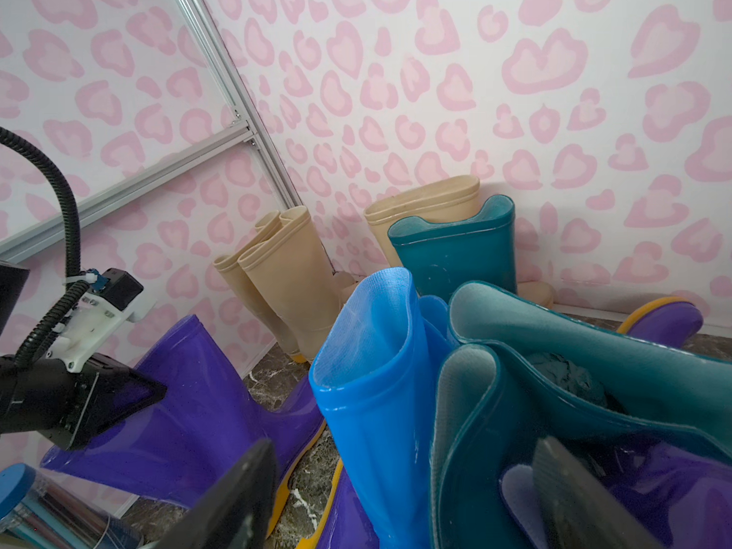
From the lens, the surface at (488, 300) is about 0.209 meters away.
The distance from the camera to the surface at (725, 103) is 0.315 meters.
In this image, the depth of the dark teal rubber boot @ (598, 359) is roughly 0.189 meters.
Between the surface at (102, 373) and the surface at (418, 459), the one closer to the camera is the surface at (418, 459).
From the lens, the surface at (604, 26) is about 0.342 meters away.
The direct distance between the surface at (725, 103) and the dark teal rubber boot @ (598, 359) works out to 0.357 meters.
